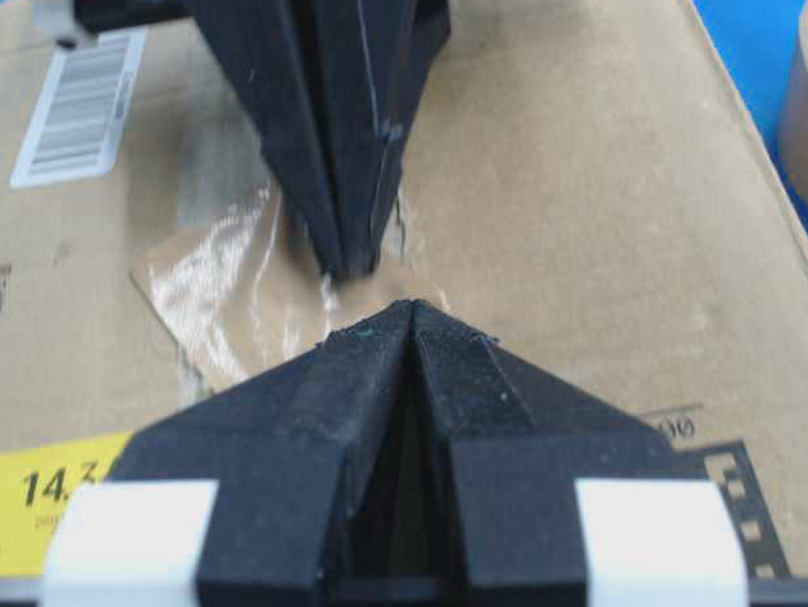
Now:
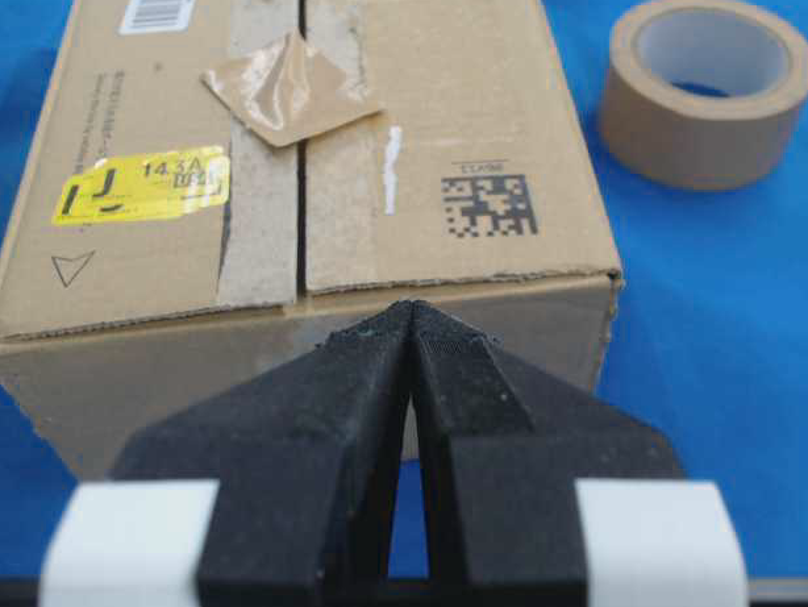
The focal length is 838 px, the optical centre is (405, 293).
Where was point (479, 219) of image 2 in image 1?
hidden
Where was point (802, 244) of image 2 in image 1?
out of view
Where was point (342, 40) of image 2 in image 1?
hidden
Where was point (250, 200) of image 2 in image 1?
hidden
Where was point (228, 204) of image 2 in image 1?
hidden
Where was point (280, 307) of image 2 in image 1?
out of view
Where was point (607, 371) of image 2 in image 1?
out of view
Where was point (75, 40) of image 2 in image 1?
out of view
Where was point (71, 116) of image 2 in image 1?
out of view
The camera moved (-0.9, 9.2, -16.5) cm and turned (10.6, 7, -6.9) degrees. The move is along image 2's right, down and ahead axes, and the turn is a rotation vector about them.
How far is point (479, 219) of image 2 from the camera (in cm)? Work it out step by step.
Match in image 1: hidden, so can't triangulate
Estimated depth ≈ 27.7 cm
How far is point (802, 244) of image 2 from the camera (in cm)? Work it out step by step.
Match in image 1: out of view, so can't triangulate
Estimated depth ≈ 41.9 cm
